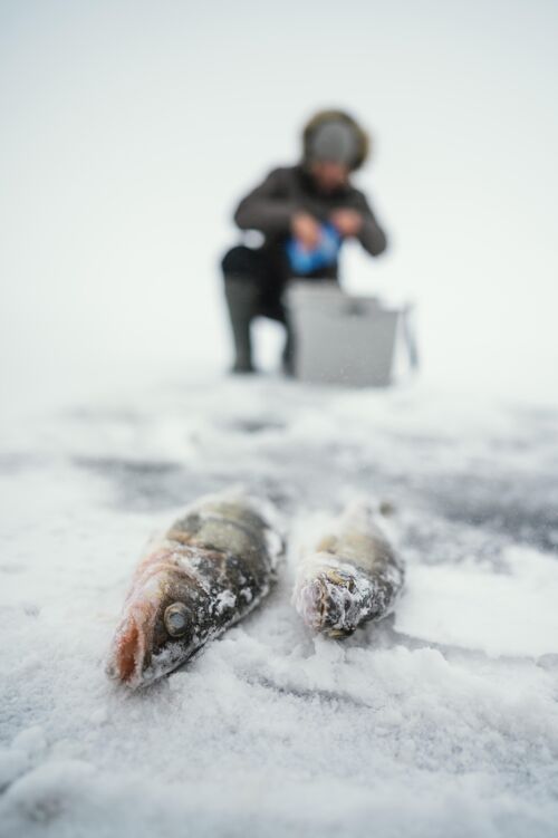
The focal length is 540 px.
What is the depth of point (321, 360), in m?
2.114
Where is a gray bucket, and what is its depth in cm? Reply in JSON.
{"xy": [346, 336], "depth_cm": 205.2}
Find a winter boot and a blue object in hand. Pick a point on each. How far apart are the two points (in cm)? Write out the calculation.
Winter boot: at (241, 318), depth ≈ 237.2 cm
Blue object in hand: at (317, 252), depth ≈ 236.9 cm
Difference across the image ≈ 44.0 cm
Depth difference = 237.2 - 236.9 = 0.3 cm
Straight-line distance = √(difference across the image² + depth difference²) = √(44.0² + 0.3²) = 44.0 cm
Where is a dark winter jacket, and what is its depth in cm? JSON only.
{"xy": [292, 200], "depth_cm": 235.8}
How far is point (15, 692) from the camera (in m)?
0.781
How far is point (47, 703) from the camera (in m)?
0.770
